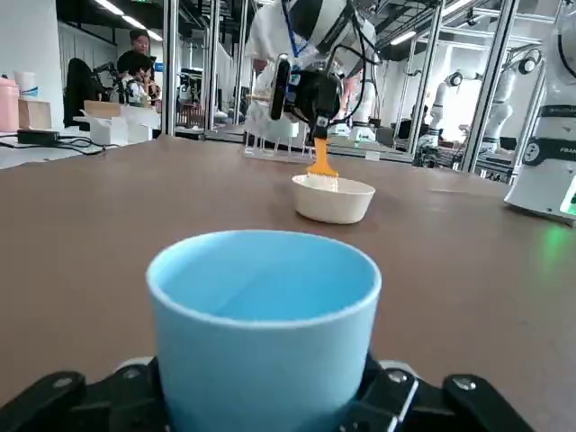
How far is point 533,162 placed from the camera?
2.244ft

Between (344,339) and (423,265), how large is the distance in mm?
310

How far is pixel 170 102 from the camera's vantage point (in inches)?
52.27

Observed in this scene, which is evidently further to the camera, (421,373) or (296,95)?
(296,95)

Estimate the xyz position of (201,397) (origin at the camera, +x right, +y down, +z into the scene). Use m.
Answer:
(-0.021, 0.042, 0.082)

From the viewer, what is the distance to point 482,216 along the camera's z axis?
62.2 centimetres

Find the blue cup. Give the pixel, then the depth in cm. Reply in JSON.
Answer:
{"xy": [265, 314], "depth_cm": 13.9}

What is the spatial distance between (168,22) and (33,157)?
0.822 meters

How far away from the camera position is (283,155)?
1105 millimetres

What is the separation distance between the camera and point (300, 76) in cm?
56.2

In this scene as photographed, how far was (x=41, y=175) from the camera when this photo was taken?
1.799 feet

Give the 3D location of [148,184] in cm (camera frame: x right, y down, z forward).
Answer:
(-23.0, -6.0, 56.7)

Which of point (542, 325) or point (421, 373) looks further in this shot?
point (542, 325)

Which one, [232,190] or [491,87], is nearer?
[232,190]

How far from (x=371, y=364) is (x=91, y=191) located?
495 millimetres

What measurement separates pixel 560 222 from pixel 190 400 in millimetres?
775

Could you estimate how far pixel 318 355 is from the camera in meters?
0.078

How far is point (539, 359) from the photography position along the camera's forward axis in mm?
226
